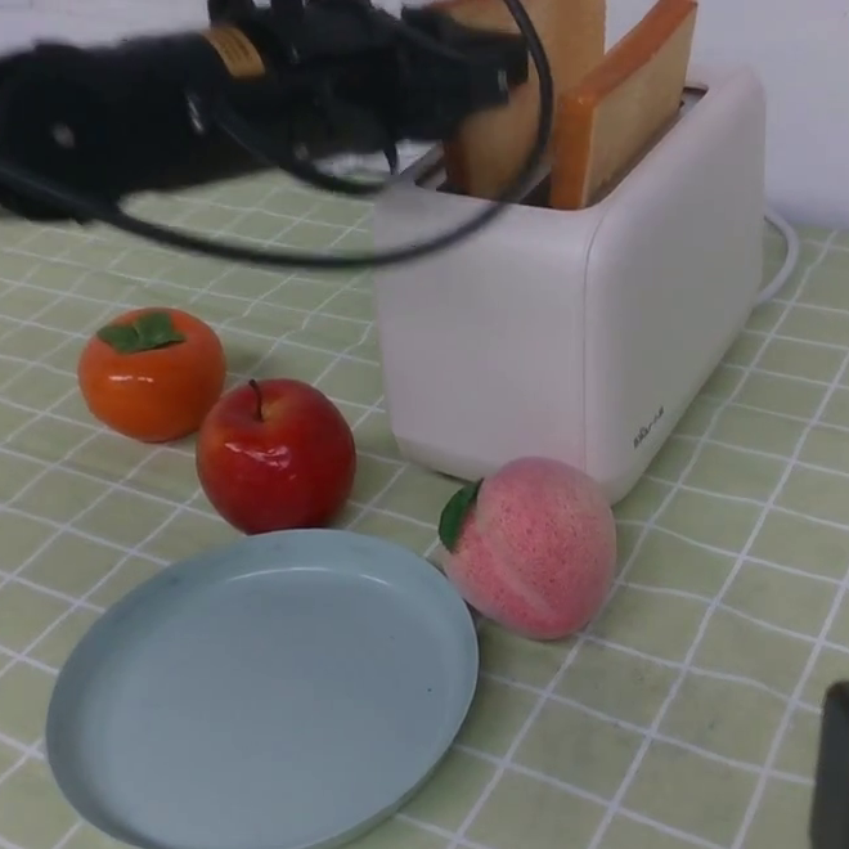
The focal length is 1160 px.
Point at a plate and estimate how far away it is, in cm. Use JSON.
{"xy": [266, 683], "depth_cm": 52.1}
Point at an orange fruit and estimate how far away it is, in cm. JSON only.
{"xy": [153, 358], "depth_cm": 65.3}
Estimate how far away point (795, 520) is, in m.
0.573
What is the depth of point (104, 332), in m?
0.679
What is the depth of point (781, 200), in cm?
81.3
